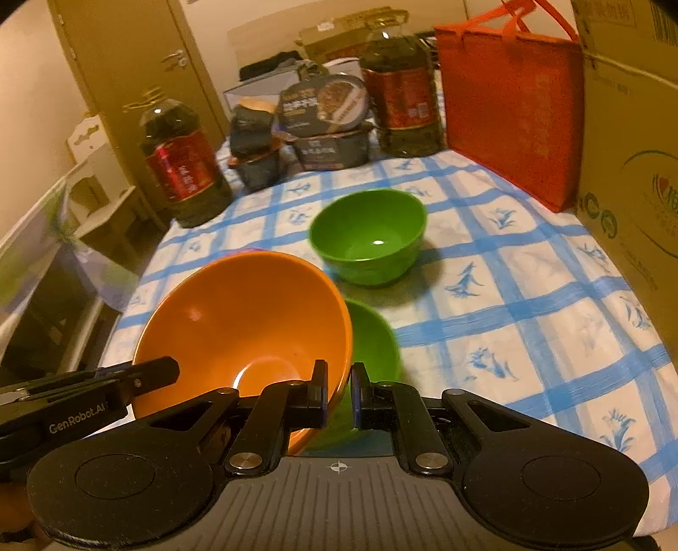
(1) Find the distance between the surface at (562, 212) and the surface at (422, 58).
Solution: about 0.400 m
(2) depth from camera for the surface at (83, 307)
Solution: about 0.865 m
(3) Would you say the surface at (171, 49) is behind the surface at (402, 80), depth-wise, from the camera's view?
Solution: yes
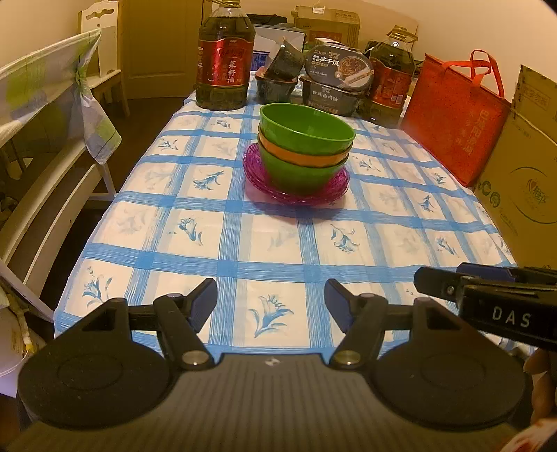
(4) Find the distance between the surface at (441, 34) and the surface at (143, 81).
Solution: about 2.361 m
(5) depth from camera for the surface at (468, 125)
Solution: about 0.519 m
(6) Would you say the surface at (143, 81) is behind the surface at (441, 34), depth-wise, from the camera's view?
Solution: yes
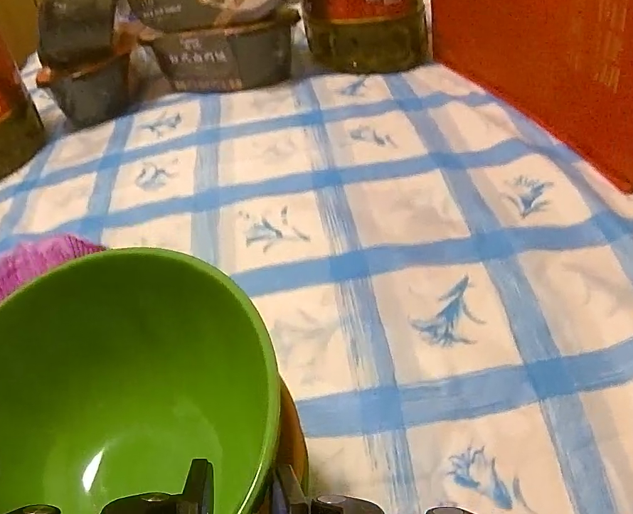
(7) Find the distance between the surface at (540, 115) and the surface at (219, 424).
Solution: about 0.470 m
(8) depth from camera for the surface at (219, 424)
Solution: about 0.181 m
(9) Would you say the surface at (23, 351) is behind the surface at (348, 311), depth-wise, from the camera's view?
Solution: no
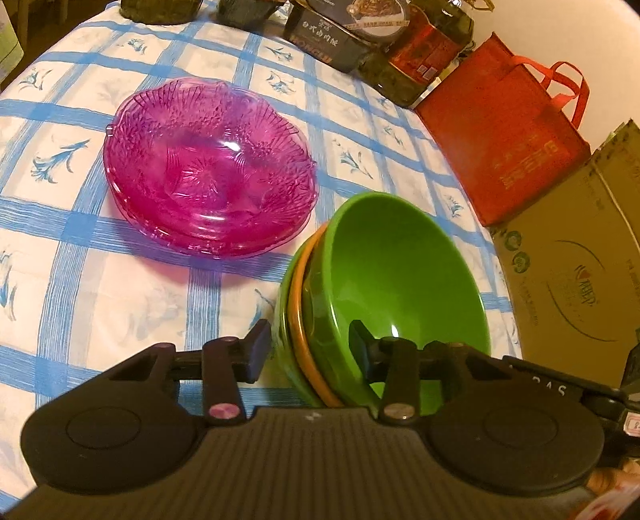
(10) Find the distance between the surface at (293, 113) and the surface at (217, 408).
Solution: about 0.384 m
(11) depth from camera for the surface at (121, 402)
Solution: about 0.055 m
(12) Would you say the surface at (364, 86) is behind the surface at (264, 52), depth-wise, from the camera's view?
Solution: yes
